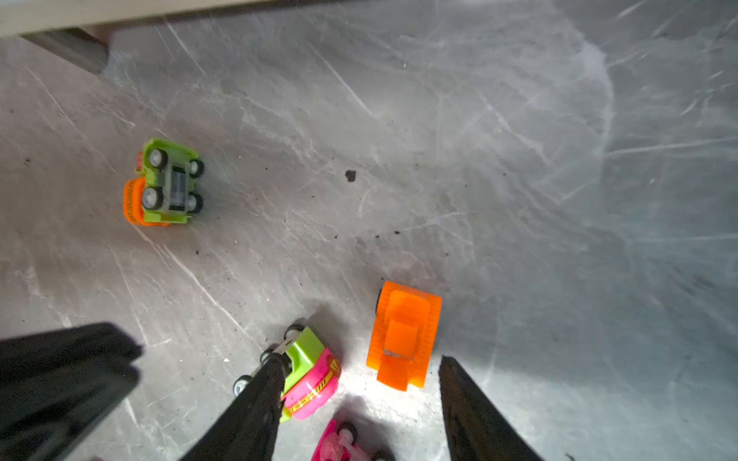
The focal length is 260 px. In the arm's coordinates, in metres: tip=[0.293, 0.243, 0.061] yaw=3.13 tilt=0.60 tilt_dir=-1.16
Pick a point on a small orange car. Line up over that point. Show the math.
Small orange car: pixel (404, 336)
Going straight down, the gripper lands at: (375, 339)
Offset right in the image: about 0.015 m
Offset up in the image: about 0.006 m
Image right, in the arm's axes = (cos(yaw), sin(yaw)) = (cos(3.13), sin(3.13)) = (-1.000, 0.012)
Image up, in the arm's axes = (-sin(yaw), cos(yaw)) = (-0.012, -1.000)
Move = offset right * image right + offset up * image up = 0.015 * (-1.000, 0.012) + 0.006 * (-0.012, -1.000) = (-0.015, -0.006) m
New position = tip + move = (0.293, 0.243) + (-0.015, -0.006) = (0.278, 0.237) m
Length of the move = sqrt((-0.015)^2 + (-0.006)^2) = 0.016 m
Lined up before moving (within 0.02 m)? 0.016 < 0.02, so yes
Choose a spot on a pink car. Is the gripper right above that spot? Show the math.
Pink car: pixel (343, 439)
Going straight down, the gripper lands at: (375, 339)
Offset right in the image: about -0.018 m
Offset up in the image: about -0.051 m
Image right, in the arm's axes = (cos(yaw), sin(yaw)) = (cos(3.13), sin(3.13)) = (-1.000, 0.012)
Image up, in the arm's axes = (-sin(yaw), cos(yaw)) = (-0.012, -1.000)
Move = offset right * image right + offset up * image up = -0.018 * (-1.000, 0.012) + (-0.051) * (-0.012, -1.000) = (0.019, 0.051) m
New position = tip + move = (0.293, 0.243) + (0.019, 0.051) = (0.312, 0.294) m
Length of the move = sqrt(0.019^2 + 0.051^2) = 0.054 m
Lined up (within 0.02 m)? 0.054 >= 0.02, so no
